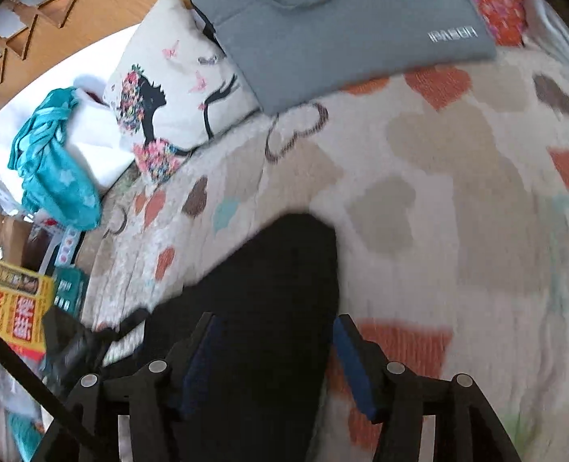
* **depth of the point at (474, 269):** 0.13 metres
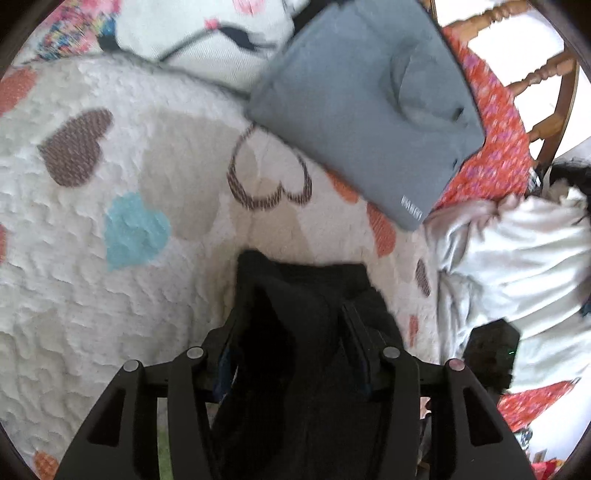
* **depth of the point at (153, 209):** 0.14 metres
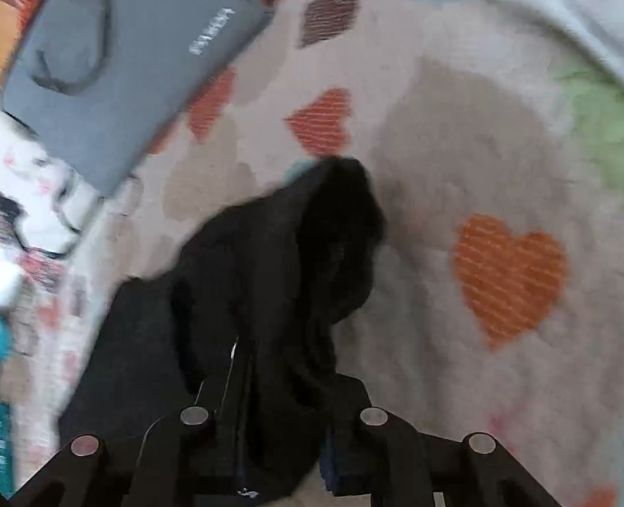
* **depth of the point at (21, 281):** 0.73 metres
